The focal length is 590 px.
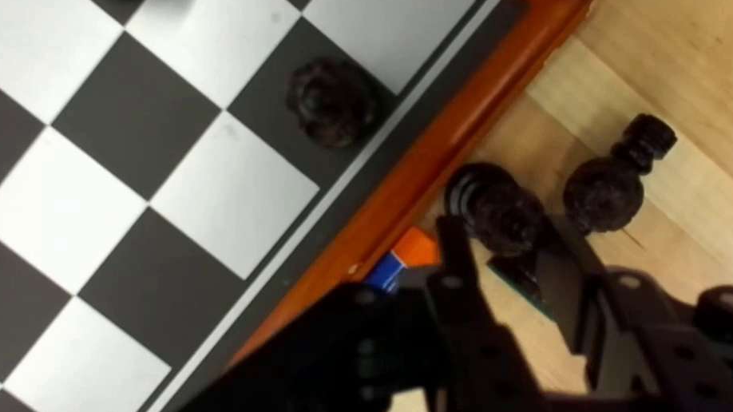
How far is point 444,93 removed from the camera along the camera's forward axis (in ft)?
0.623

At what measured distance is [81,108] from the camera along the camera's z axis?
0.630ft

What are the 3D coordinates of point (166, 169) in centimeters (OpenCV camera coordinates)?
(-6.5, -1.2, 19.4)

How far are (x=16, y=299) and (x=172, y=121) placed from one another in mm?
78

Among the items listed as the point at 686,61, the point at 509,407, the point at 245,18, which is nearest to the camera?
the point at 509,407

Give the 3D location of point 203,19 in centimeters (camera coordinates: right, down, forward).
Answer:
(-5.2, -5.9, 18.8)

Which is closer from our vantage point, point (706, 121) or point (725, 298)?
point (725, 298)

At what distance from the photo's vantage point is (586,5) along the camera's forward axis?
19.1 cm

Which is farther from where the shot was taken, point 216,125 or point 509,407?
point 216,125

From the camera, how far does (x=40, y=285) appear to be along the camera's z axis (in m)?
0.200

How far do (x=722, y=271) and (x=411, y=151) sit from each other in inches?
5.27

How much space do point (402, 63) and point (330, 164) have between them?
40mm

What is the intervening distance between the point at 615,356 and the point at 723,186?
0.134 meters

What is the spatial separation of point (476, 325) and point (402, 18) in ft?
0.380

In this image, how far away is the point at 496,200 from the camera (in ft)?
0.597

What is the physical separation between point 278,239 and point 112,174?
0.187ft

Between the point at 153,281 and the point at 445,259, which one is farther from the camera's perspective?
the point at 153,281

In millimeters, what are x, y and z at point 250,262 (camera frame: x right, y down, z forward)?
(-39, 19, 198)

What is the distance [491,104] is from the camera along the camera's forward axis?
19.1 centimetres

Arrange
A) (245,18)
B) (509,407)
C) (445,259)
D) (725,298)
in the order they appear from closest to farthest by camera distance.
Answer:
1. (509,407)
2. (725,298)
3. (445,259)
4. (245,18)

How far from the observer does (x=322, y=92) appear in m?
0.172

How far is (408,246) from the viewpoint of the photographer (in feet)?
0.666

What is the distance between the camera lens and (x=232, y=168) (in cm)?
19.4
